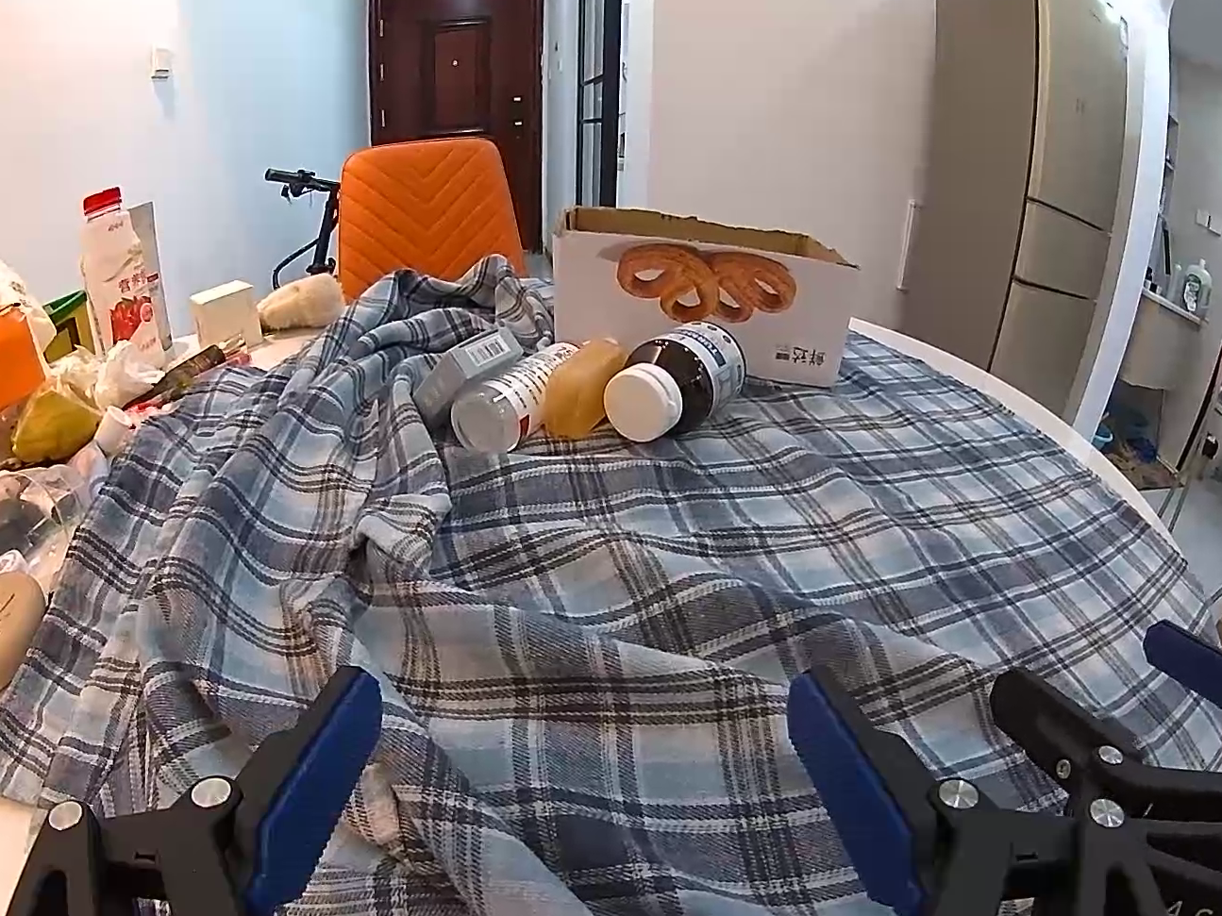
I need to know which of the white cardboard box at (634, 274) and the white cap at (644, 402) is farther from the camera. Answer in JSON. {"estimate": "white cardboard box"}
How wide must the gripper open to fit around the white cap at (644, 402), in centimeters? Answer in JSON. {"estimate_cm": 4.0}
